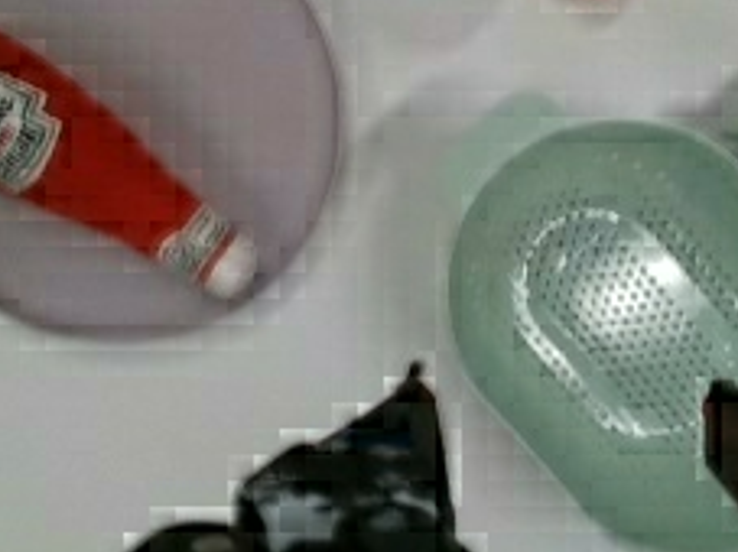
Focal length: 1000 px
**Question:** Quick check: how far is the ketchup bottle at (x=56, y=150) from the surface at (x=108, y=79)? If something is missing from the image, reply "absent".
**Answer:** 6.4 cm

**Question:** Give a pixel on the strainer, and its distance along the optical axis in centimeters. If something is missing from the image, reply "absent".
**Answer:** (x=658, y=329), 53.9 cm

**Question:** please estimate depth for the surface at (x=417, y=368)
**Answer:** 56.6 cm

